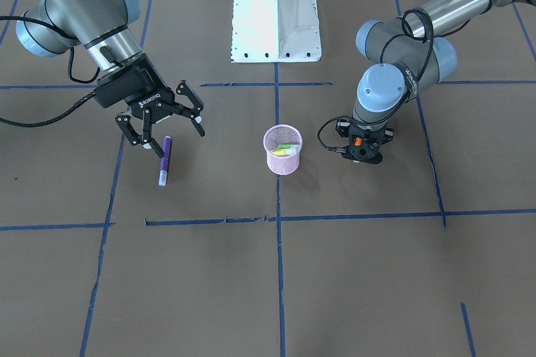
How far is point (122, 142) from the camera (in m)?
0.894
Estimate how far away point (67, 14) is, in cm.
52.1
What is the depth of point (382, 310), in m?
0.759
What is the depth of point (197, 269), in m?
0.781
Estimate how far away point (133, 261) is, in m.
0.781
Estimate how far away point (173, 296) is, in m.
0.751
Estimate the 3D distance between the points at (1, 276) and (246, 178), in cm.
56.2
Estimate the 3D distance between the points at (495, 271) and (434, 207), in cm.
19.4
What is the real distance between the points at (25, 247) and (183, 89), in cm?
54.1
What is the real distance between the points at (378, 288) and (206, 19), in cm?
92.1
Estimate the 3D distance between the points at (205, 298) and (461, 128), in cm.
78.7
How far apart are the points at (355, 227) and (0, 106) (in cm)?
97.6
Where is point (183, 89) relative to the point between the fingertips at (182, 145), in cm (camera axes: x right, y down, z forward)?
2.1, -9.4, -5.5
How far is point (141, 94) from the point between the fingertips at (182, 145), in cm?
12.5
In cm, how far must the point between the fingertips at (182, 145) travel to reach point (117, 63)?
18.2
